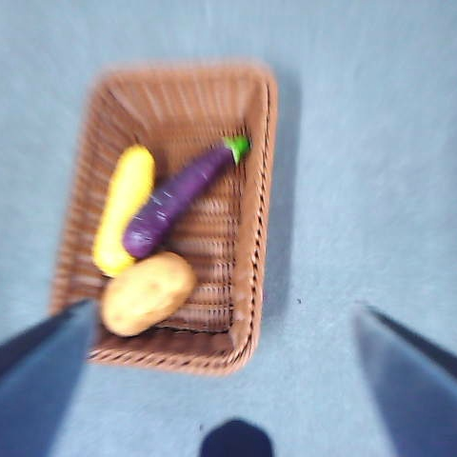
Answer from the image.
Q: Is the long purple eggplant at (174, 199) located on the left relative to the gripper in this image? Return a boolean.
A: true
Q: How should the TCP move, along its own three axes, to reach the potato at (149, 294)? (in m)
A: You'd move 0.07 m left, 0.11 m down and 0.20 m forward.
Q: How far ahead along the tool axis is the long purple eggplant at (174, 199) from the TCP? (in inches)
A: That'd be 10 in.
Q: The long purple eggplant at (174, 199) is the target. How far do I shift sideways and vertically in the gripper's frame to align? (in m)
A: It's 0.05 m left and 0.04 m down.
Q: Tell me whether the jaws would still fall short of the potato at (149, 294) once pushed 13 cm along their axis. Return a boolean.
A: true
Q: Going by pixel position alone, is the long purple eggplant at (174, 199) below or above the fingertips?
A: The long purple eggplant at (174, 199) appears above the fingertips in the photo.
